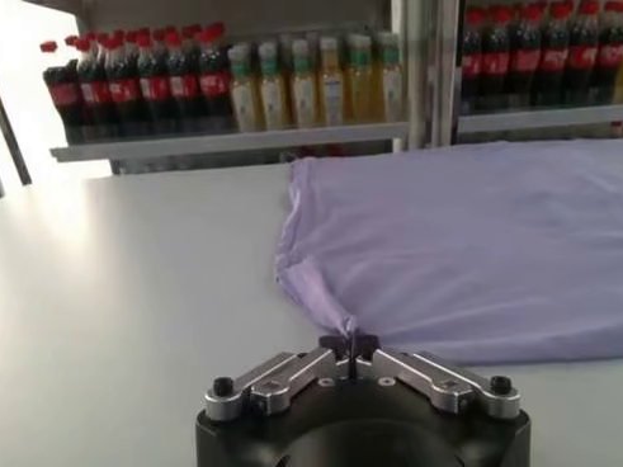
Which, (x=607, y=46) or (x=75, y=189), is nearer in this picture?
(x=75, y=189)

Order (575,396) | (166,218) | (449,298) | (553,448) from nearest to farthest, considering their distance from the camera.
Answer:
(553,448) < (575,396) < (449,298) < (166,218)

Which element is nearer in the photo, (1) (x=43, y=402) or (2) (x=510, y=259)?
(1) (x=43, y=402)

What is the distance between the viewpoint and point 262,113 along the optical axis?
1033 millimetres

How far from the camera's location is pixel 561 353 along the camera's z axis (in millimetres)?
211

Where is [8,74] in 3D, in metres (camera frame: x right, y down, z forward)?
(-1.119, -0.586, 1.571)

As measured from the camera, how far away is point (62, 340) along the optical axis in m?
0.254

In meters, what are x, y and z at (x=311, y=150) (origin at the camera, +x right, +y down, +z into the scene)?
(0.001, -0.247, 1.254)

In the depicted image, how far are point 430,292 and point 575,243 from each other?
13.3 centimetres

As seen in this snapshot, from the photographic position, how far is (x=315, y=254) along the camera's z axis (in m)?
0.325

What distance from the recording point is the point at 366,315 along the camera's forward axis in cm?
25.5

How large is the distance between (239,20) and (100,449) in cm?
129.4

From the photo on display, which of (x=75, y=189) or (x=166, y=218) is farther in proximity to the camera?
(x=75, y=189)

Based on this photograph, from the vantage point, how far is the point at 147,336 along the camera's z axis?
0.252m

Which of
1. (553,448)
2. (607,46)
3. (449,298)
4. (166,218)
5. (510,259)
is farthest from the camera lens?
(607,46)

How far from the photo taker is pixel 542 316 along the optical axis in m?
0.234

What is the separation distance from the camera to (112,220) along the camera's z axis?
0.414 metres

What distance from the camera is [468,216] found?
0.366m

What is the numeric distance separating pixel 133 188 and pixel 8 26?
150.1 cm

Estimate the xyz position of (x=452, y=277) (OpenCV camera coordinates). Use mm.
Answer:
(97, 30, 284)

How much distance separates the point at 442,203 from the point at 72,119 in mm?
978

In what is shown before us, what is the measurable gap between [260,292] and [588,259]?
231 millimetres

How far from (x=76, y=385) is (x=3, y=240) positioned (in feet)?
0.793
